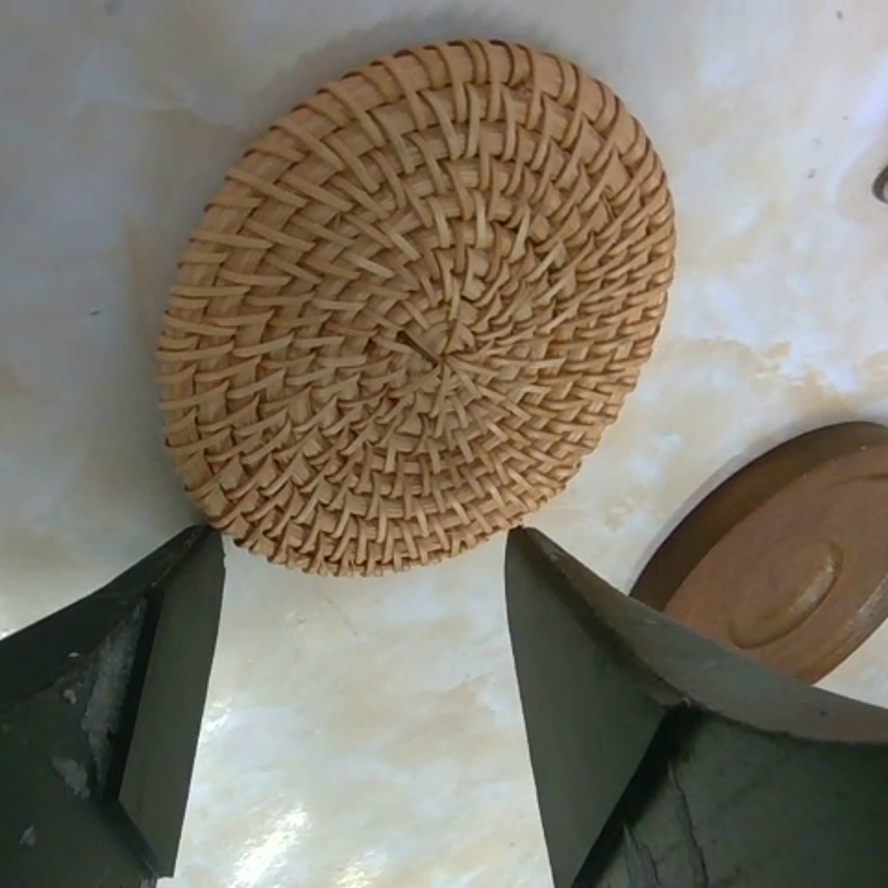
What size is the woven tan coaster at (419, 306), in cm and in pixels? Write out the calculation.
Real size: about 9.7 cm
Edge pixels: (276, 563), (551, 53)
Size in the image = sqrt((551 - 276)^2 + (563 - 53)^2) = 579 px
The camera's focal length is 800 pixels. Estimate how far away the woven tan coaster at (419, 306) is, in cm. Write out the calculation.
Depth = focal length * real size / size in the image = 800 * 9.7 / 579 = 13.4 cm
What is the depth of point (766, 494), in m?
0.20
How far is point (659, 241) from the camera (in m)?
0.14
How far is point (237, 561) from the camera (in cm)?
15.6
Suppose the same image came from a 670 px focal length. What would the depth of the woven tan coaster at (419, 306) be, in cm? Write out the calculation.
Depth = focal length * real size / size in the image = 670 * 9.7 / 579 = 11.2 cm
